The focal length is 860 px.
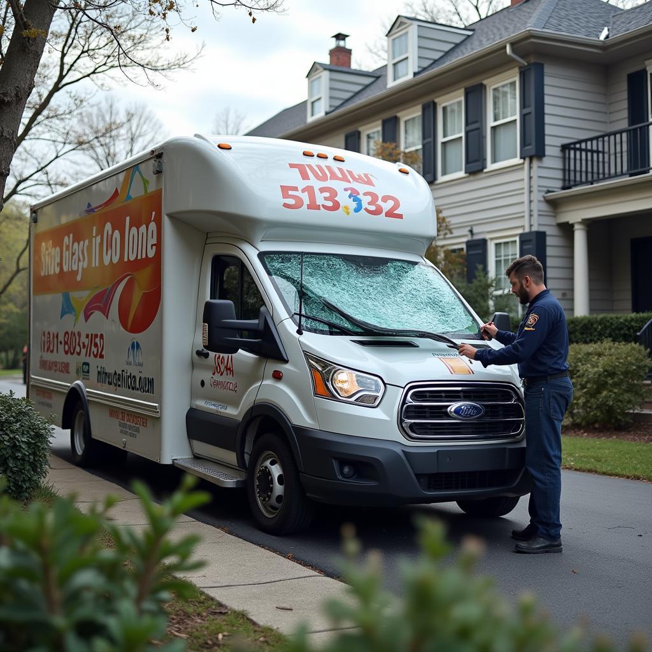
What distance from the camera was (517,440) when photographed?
21.1ft

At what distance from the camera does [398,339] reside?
658 centimetres

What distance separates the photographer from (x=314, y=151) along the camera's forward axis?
7.48 m

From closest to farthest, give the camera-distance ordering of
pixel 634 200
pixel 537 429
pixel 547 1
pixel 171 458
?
pixel 537 429, pixel 171 458, pixel 634 200, pixel 547 1

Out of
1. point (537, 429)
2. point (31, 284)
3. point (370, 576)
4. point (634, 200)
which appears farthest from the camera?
point (634, 200)

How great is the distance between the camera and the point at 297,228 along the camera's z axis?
7133mm

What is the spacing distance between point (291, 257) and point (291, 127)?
22065 mm

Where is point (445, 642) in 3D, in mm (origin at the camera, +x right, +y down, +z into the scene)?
(204, 542, 1474)

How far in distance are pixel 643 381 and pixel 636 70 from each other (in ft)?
24.6

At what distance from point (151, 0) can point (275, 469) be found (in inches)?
174

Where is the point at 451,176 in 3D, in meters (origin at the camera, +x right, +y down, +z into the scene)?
(2.97, -3.54, 20.34)

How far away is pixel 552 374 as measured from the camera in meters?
6.19

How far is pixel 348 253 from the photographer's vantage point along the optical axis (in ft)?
23.9

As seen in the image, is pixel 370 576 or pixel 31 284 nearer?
pixel 370 576

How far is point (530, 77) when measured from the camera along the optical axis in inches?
704

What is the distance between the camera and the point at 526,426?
626cm

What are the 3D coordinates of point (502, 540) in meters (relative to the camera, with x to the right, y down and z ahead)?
(1.36, 1.65, 6.62)

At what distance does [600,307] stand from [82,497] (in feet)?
44.6

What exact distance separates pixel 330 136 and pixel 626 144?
952cm

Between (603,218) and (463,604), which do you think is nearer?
(463,604)

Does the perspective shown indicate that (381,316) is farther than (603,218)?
No

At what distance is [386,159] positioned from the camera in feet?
65.2

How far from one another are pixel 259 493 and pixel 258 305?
1484mm
